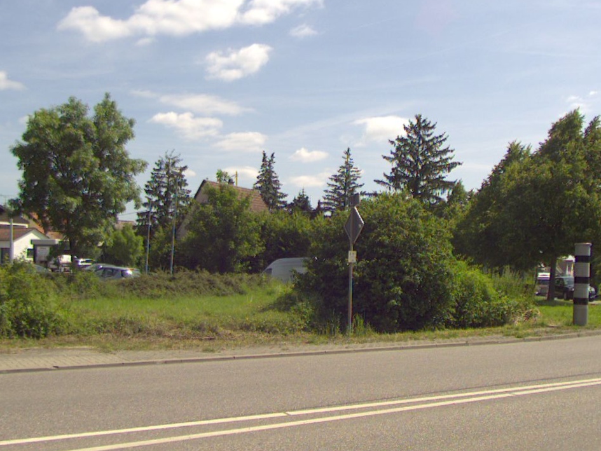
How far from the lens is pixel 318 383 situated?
8.47 metres

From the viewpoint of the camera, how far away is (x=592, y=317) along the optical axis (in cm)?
2016

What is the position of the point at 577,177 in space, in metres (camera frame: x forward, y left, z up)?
(33.87, -14.17, 2.31)

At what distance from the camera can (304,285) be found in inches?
852

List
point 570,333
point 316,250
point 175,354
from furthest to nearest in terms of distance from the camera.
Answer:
point 316,250 → point 570,333 → point 175,354

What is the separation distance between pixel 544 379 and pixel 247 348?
4.91m

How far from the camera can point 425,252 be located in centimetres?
2013

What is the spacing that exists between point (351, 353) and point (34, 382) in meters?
5.60

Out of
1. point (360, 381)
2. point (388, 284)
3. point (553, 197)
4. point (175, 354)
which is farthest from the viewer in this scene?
point (553, 197)

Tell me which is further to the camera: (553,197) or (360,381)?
(553,197)

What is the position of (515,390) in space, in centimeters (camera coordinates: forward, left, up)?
(808, -272, -203)

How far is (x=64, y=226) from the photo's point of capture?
81.6 ft

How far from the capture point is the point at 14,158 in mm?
24983

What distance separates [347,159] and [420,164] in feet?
34.1

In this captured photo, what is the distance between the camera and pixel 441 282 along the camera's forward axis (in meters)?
20.4

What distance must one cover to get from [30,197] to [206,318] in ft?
38.6

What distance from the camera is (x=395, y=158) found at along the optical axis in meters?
67.0

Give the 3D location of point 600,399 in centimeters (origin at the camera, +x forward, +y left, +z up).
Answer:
(777, -360, -203)

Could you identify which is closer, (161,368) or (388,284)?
(161,368)

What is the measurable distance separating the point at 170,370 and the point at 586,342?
987 cm

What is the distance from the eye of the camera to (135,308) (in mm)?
17904

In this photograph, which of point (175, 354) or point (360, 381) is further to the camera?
point (175, 354)

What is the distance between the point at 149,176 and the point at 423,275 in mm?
54801
